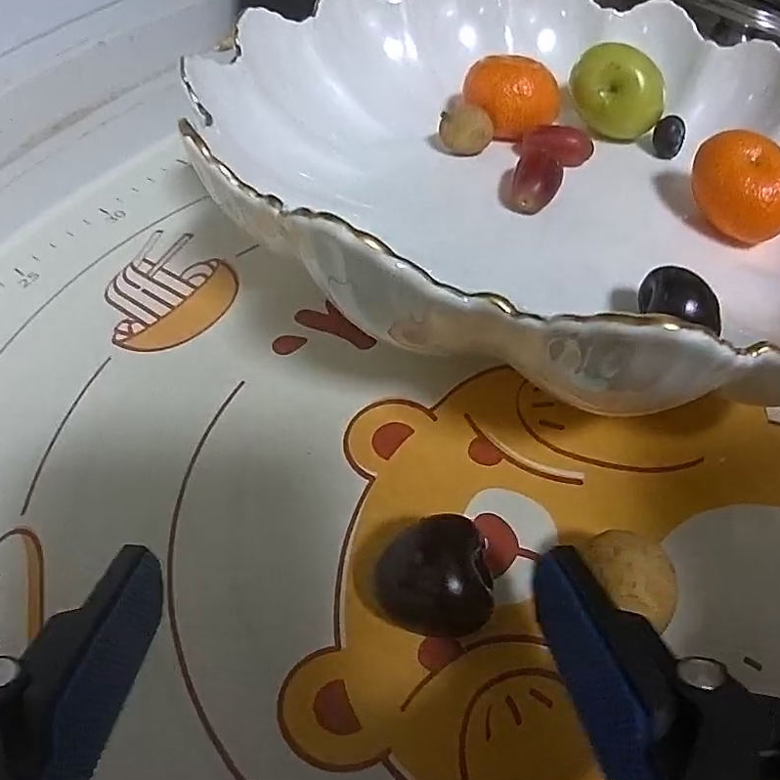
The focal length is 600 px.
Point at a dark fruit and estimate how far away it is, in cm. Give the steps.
Pixel: (432, 585)
Edge pixels: (373, 576), (492, 576)
Size in pixels = 492 - 373 = 119 px
Physical size: about 2.5 cm
Distance = focal length * physical size / size in pixels = 600 * 2.5 / 119 = 12.6 cm
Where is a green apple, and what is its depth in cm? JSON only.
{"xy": [617, 86], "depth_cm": 22.9}
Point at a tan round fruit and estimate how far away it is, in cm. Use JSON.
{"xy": [628, 567], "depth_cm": 11.6}
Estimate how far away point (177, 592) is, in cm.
14.1
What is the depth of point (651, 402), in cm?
11.6
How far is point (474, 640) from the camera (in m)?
0.129
